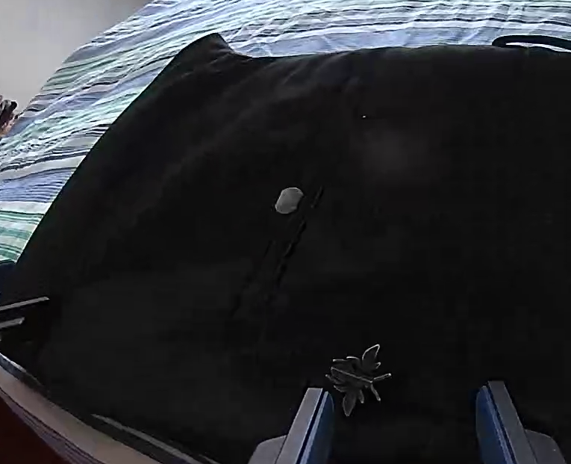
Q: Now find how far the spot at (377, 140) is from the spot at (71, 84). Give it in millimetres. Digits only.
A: 794
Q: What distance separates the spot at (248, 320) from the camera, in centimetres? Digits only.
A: 15.9
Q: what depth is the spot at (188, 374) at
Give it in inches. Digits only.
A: 6.3
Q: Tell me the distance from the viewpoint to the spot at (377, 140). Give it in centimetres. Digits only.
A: 16.8
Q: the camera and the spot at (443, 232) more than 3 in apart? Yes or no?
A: Yes.
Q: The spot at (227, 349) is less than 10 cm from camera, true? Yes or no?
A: No.
